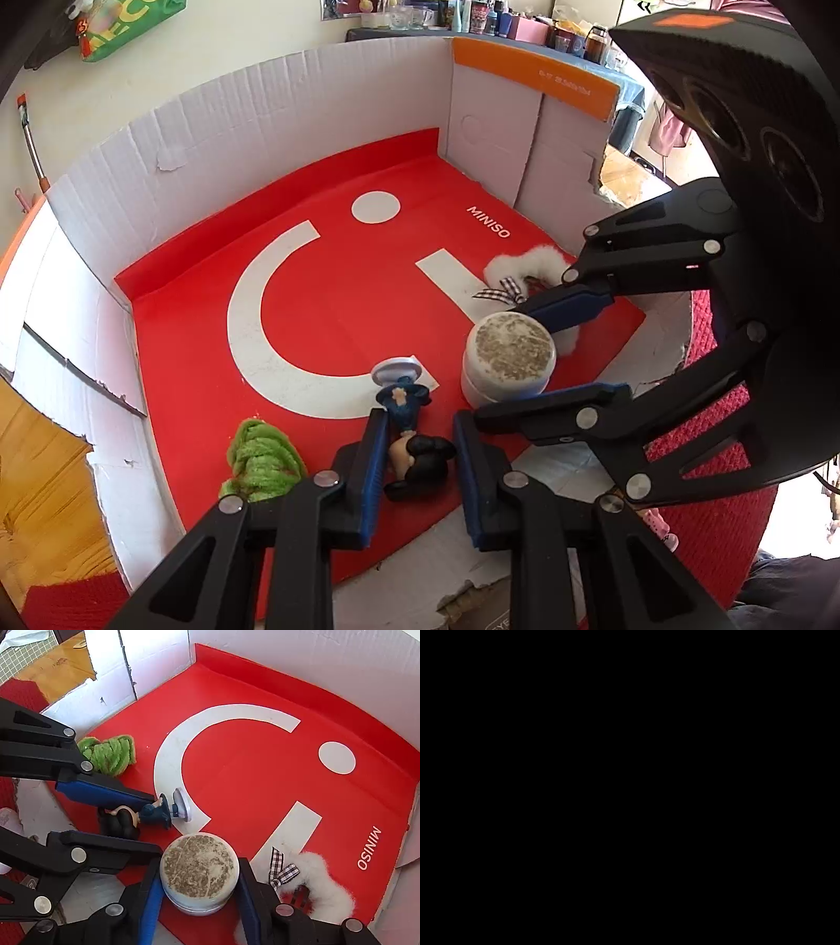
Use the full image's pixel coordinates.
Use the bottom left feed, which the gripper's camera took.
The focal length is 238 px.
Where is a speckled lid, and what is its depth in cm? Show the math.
Pixel: (199, 871)
Opposite edges: (160, 874), (238, 874)
Size in pixels = 238 - 160 = 78 px
True size ≈ 3.3 cm
Depth = focal length × true size / size in pixels = 238 × 3.3 / 78 = 10.1 cm
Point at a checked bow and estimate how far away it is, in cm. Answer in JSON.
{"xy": [318, 886], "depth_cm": 10.2}
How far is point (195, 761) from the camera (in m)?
0.167
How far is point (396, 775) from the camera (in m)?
0.141
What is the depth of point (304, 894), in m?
0.101
